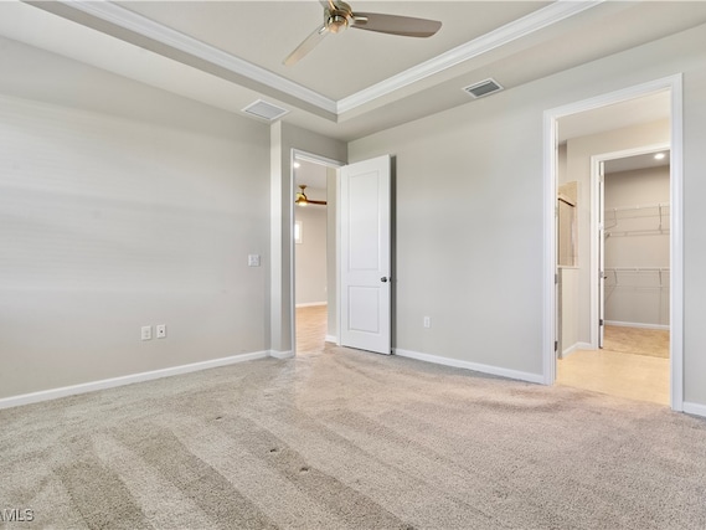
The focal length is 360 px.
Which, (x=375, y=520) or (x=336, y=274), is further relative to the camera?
(x=336, y=274)

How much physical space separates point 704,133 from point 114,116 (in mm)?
4360

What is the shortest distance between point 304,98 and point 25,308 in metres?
2.95

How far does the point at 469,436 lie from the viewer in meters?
2.13

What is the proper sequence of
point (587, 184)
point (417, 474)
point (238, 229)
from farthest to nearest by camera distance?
point (587, 184) → point (238, 229) → point (417, 474)

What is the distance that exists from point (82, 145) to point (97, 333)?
1.49 m

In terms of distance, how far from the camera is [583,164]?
4545mm

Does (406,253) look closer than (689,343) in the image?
No

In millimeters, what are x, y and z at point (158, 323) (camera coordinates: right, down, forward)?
(-1756, 525, 3202)

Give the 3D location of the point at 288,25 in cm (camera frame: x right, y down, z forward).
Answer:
(-47, -174, 261)

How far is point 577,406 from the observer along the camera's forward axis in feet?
8.58

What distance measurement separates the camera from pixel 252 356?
3891mm

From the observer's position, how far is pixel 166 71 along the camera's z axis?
2891 mm

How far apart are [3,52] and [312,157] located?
106 inches

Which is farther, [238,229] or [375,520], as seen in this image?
[238,229]

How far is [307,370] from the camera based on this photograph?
349 cm

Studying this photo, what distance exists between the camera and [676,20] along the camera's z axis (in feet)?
7.80

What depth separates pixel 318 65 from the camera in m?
3.14

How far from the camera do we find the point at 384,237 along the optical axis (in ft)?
13.6

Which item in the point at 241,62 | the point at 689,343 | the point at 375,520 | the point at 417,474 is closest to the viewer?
the point at 375,520

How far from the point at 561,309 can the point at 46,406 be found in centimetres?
476

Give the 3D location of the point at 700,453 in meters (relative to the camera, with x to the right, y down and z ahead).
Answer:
(1.84, 1.00, 1.96)

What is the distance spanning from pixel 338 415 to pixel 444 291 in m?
1.87
